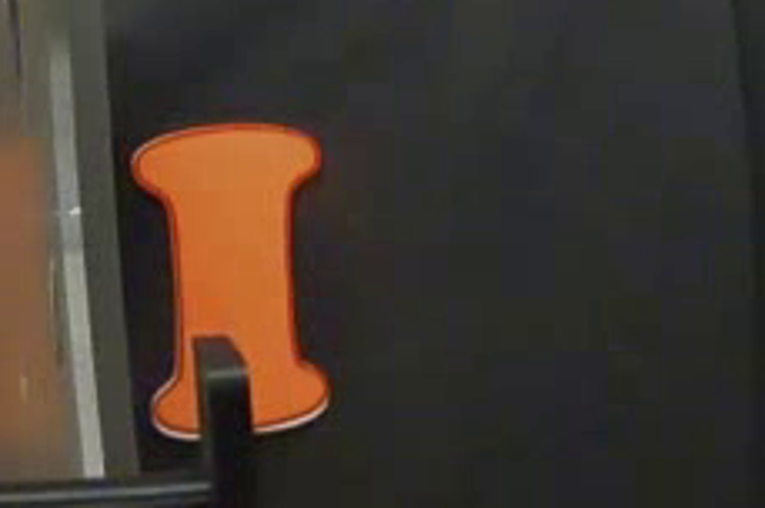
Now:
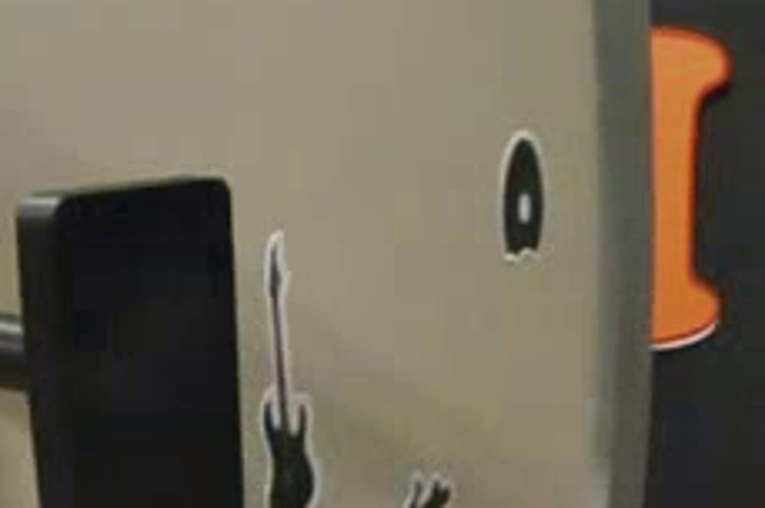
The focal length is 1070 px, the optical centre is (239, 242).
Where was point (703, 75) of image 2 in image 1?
[292, 167]
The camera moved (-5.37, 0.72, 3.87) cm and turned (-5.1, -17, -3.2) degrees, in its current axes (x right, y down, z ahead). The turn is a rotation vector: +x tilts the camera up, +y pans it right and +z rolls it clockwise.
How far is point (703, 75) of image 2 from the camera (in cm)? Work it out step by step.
Same point in image 1: (292, 167)
Lens distortion: too large to triangulate
Estimated depth ≈ 69.4 cm
